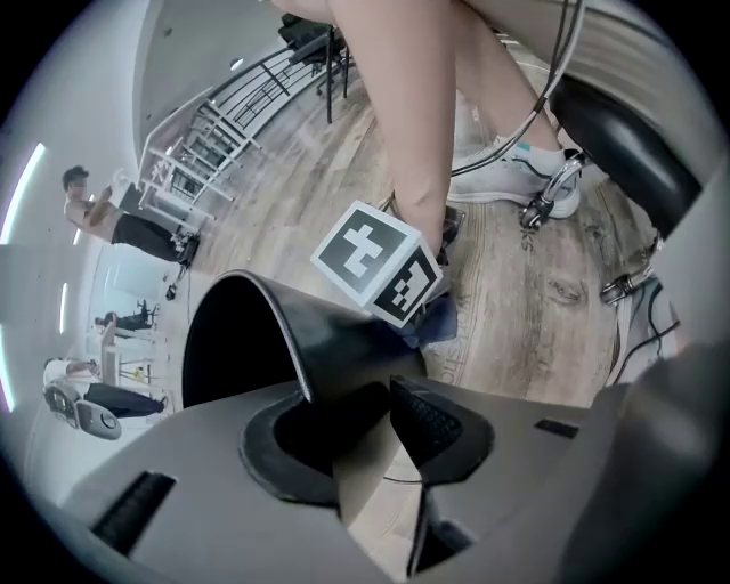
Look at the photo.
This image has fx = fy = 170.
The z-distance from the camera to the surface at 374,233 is 116 mm.
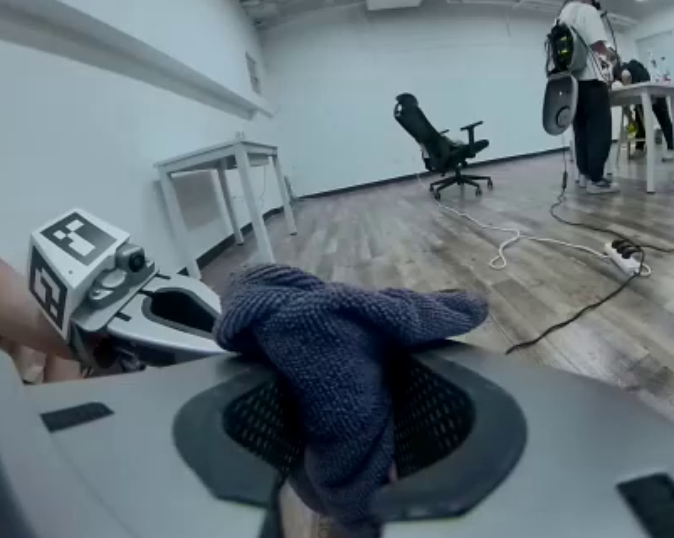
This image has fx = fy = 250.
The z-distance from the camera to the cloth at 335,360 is 89 mm.
